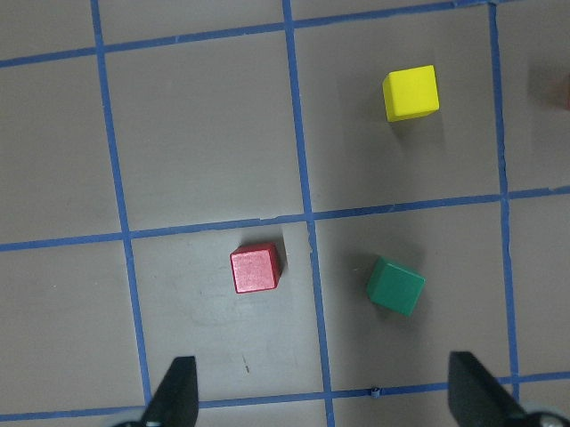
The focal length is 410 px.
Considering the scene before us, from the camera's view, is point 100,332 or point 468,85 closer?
point 468,85

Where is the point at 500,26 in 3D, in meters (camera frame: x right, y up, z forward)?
(0.251, 0.222, 0.489)

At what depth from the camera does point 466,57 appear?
0.494 m

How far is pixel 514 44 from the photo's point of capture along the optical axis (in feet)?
1.608

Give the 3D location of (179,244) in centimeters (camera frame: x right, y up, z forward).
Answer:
(-14.1, -4.1, 53.2)

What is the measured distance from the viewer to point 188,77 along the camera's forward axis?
0.511 m

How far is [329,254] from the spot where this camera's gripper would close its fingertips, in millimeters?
367

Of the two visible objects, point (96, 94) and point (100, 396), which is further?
point (100, 396)

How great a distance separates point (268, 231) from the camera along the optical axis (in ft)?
1.726

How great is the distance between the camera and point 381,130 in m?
0.507

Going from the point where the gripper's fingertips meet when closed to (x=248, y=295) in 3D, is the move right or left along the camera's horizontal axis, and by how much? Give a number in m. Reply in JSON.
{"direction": "left", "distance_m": 0.064}

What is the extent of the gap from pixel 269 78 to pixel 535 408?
1.780 ft

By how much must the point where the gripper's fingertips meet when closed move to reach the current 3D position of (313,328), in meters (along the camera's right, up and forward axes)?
(0.021, -0.092, 0.375)

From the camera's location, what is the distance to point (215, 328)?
541 mm

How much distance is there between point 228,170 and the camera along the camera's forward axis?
20.48 inches

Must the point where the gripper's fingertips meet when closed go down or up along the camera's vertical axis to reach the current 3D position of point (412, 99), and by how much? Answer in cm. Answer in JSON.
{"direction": "up", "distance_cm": 18.4}

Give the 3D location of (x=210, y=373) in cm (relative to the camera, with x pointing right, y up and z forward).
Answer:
(-10.4, -21.4, 54.7)

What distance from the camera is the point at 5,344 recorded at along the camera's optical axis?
556 mm

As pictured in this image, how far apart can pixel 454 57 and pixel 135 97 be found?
394 millimetres

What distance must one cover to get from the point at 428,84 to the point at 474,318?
29.6 cm

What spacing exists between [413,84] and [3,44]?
50.7cm

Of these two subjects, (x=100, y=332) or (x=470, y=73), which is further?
(x=100, y=332)

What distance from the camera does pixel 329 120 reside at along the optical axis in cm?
50.8

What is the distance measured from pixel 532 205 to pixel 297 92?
1.055 ft

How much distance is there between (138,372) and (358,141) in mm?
419
